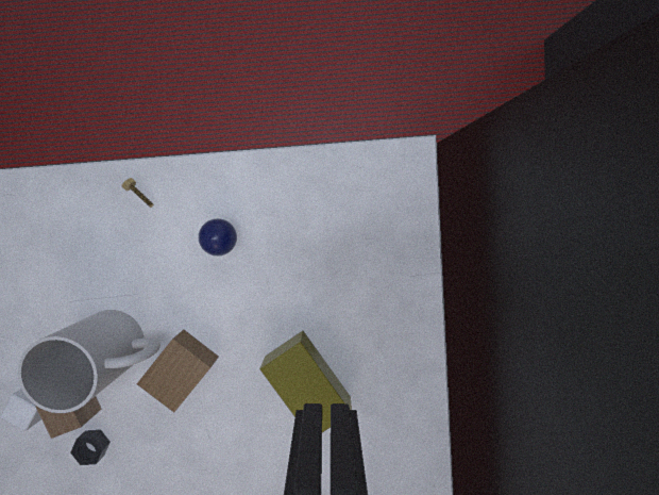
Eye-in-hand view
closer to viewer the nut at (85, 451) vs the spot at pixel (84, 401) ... spot at pixel (84, 401)
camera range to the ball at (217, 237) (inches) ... 16.1
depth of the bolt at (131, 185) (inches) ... 17.0
